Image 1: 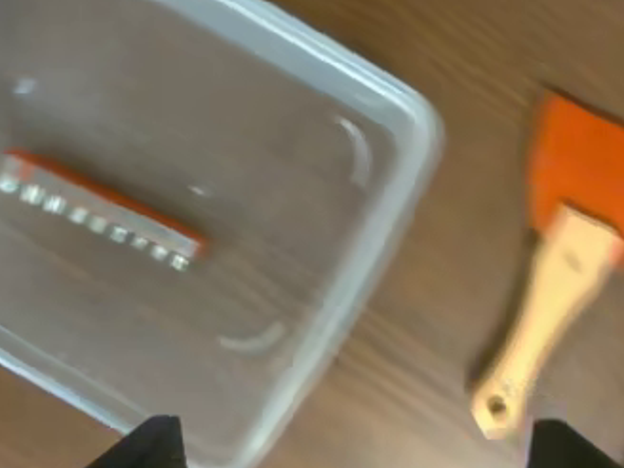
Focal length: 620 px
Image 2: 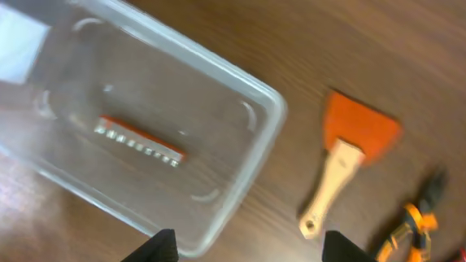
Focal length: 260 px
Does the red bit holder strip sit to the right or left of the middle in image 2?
left
